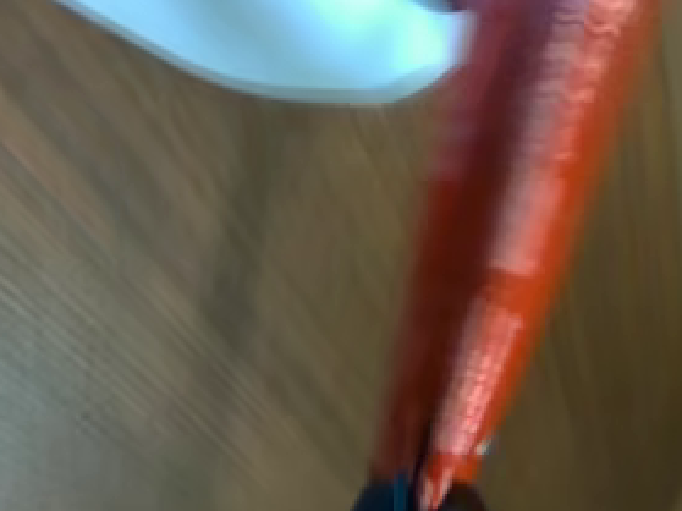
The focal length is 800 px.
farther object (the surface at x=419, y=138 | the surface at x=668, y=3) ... The surface at x=668, y=3.
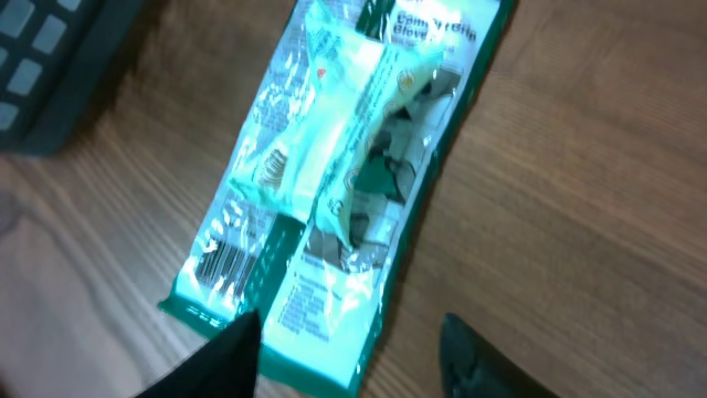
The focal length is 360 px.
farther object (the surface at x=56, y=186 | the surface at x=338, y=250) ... The surface at x=56, y=186.
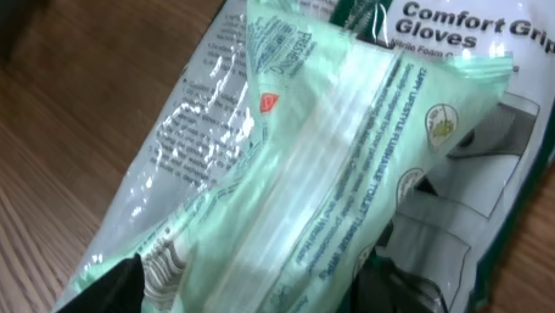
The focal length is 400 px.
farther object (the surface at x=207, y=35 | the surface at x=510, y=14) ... The surface at x=207, y=35.
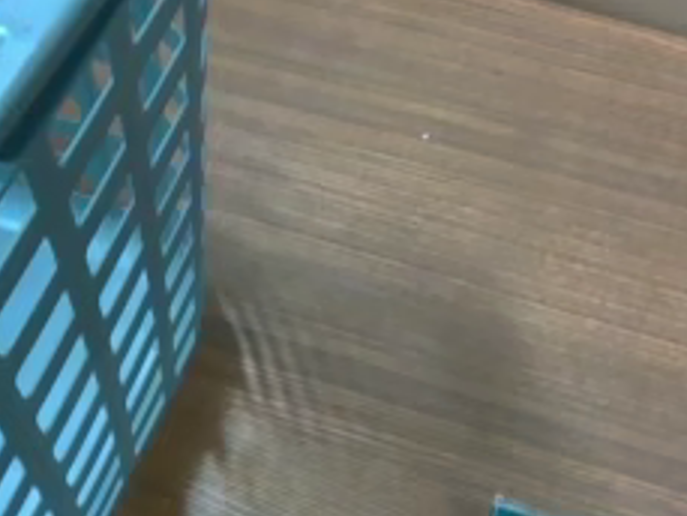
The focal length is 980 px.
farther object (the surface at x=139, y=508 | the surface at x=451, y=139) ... The surface at x=451, y=139.
